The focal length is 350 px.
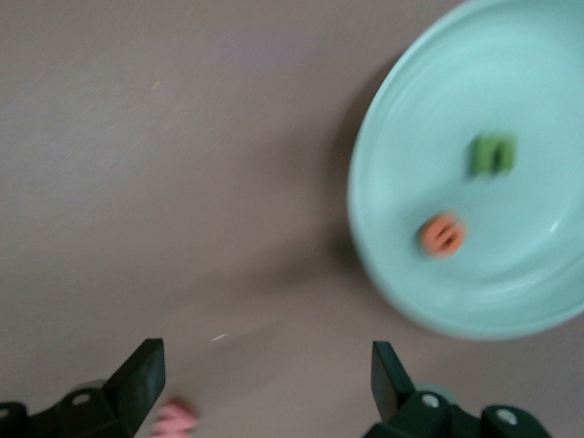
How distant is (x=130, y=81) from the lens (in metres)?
0.197

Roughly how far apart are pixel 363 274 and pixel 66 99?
20.6cm

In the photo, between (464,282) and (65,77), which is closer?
(65,77)

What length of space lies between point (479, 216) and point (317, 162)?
0.109m

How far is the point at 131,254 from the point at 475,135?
0.733 feet

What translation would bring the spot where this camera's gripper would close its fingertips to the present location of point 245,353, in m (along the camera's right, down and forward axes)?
(-0.023, 0.033, 0.081)

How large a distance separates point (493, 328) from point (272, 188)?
174 millimetres

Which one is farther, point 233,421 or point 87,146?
point 233,421

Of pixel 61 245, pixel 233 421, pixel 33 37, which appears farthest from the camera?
pixel 233 421

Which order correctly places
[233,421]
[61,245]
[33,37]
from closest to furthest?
[33,37] → [61,245] → [233,421]

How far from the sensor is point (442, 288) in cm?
23.2

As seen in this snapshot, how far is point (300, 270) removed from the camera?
0.758ft

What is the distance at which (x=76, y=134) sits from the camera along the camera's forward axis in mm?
202

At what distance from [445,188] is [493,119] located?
0.158ft

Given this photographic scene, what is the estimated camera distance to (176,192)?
21.4 centimetres

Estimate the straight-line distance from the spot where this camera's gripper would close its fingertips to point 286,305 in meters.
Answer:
0.073

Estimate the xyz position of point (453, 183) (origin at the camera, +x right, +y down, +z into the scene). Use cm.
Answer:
(9.8, -2.3, 21.7)

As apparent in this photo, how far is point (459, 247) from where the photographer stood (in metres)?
0.227

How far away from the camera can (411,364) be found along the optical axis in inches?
10.00

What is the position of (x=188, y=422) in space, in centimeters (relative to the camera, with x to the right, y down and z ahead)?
(-7.6, 14.5, 25.2)

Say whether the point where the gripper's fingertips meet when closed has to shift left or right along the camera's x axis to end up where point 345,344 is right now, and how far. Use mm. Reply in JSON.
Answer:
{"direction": "right", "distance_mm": 47}

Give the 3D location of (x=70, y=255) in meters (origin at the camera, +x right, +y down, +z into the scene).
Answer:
(-0.140, 0.022, 0.220)

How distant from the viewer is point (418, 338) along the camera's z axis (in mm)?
249

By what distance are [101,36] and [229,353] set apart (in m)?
0.208

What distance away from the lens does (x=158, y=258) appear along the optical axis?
8.81 inches

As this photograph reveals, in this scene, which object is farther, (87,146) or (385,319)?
(385,319)

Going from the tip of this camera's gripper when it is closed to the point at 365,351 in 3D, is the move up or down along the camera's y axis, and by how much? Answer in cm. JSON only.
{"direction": "down", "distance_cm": 3.3}
